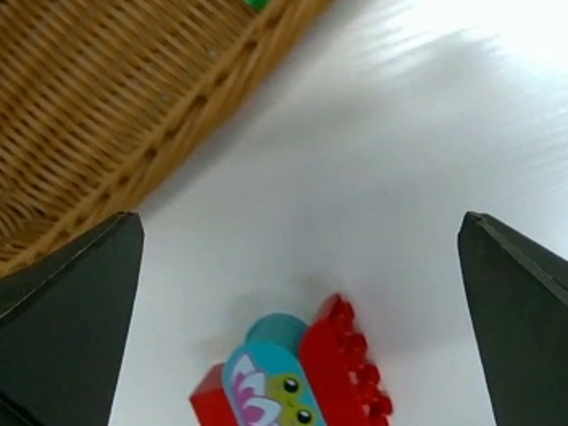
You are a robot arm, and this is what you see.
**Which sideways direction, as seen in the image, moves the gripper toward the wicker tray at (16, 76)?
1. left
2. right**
1

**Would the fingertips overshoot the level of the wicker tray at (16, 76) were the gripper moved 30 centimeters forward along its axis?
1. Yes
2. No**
1

